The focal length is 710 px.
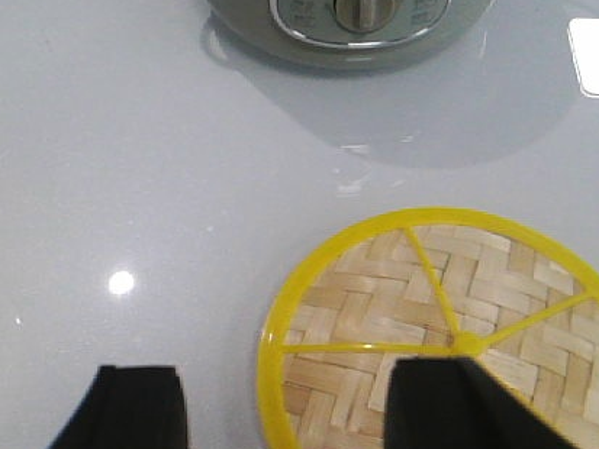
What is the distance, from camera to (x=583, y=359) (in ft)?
1.30

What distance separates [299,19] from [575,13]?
25.6 cm

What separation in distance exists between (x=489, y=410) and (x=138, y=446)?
0.144 feet

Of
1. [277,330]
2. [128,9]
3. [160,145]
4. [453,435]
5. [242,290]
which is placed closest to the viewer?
[453,435]

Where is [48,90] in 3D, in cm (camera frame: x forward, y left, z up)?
(54.2, 19.2, 10.3)

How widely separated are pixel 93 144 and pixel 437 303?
10.65 inches

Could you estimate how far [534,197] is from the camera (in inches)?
19.42

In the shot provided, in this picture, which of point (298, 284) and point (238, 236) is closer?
point (298, 284)

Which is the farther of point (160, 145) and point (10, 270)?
point (160, 145)

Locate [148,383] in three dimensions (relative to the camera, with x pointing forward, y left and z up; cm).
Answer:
(10.1, 2.2, -2.3)

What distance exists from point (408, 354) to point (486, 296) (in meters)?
0.06

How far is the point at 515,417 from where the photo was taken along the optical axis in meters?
0.09

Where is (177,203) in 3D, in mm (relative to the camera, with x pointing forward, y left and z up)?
(485, 83, 14)

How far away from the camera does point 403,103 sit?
0.54 meters

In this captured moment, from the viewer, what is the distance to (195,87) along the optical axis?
546 millimetres

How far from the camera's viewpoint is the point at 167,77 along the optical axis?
0.55 meters

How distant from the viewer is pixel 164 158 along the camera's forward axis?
1.662ft

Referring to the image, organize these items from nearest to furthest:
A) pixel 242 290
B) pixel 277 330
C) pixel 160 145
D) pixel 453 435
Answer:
pixel 453 435
pixel 277 330
pixel 242 290
pixel 160 145

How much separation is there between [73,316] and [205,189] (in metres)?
0.12

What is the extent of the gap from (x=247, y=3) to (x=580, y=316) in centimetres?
30.1

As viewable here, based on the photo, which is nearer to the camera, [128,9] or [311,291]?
[311,291]

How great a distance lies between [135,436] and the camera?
0.09 metres

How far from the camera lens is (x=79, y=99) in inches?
21.17
